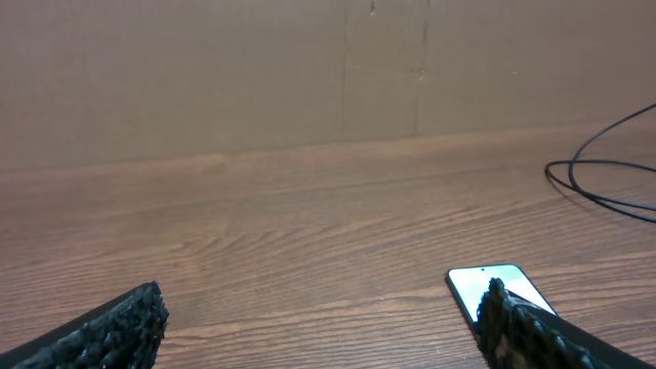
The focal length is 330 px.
<question>Roughly how far is the spot at pixel x=640, y=217 from the spot at pixel x=533, y=276 in the actual scene in inches?</question>
<answer>I'd say 8.1 inches.</answer>
<question>Locate the cardboard wall with one point. (Use "n/a" if it's out of view.)</question>
<answer>x=306, y=71</answer>
